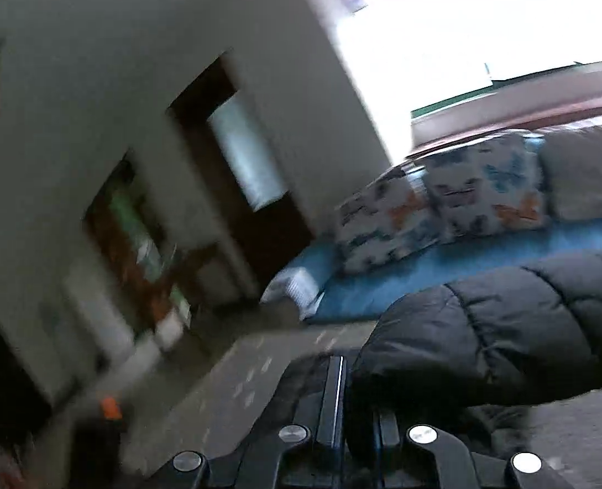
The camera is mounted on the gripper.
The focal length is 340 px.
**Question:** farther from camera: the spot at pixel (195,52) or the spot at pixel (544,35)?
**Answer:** The spot at pixel (195,52)

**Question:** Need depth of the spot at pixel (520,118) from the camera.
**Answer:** 1.47 m

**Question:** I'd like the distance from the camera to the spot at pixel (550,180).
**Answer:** 1.15 m

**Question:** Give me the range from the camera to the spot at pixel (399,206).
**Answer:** 1.60 m

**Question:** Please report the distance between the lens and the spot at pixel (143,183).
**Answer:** 2.66 m

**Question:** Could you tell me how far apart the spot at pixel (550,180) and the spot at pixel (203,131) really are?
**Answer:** 2.11 m

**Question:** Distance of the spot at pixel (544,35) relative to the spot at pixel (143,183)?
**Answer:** 3.12 m

